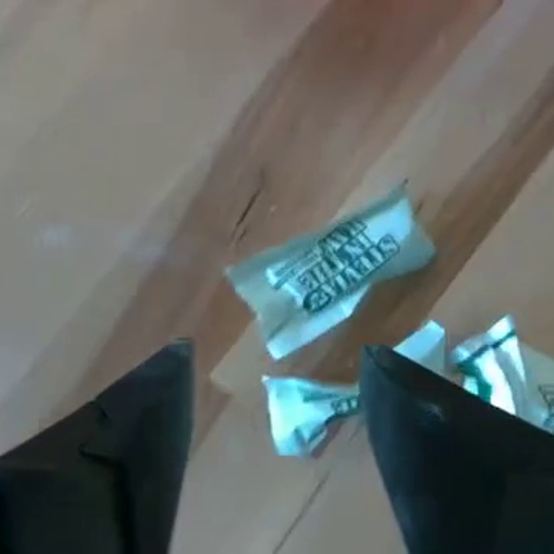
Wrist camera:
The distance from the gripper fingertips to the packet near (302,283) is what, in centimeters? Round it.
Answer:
Around 4 cm.
